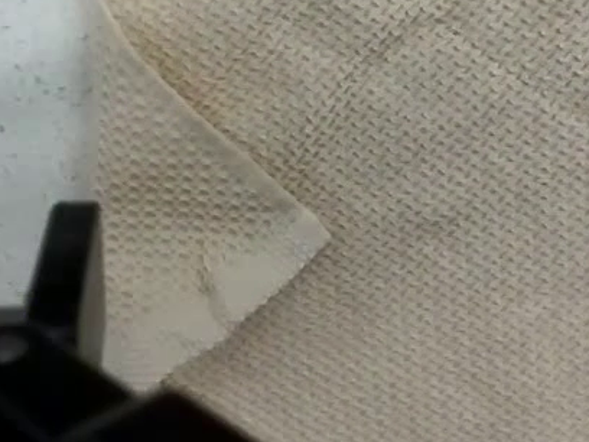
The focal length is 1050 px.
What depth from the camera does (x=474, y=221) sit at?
15.25 inches

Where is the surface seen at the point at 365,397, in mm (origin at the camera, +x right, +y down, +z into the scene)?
(26, 67, 417)

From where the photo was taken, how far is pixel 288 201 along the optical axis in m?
0.382

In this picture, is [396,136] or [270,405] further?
[270,405]

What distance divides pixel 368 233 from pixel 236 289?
2.06 inches

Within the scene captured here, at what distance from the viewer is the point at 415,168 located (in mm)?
379

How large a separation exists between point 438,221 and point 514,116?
4.7cm

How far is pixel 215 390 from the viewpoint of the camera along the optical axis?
0.414m

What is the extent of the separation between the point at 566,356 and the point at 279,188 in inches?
4.88

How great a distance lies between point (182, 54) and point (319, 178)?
67 mm

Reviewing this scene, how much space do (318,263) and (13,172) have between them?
0.117 metres

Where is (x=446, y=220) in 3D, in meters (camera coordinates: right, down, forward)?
(0.054, -0.001, 0.387)

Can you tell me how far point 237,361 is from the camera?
40.9cm

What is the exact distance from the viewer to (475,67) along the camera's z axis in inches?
14.30

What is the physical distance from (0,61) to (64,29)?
1.03 inches

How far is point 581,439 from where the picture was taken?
42.1 centimetres

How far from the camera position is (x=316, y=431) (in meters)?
0.423

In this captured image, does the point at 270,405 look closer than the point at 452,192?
No

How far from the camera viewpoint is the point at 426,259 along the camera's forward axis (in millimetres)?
393

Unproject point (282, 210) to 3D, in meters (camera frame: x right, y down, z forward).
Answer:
(-0.005, -0.004, 0.382)
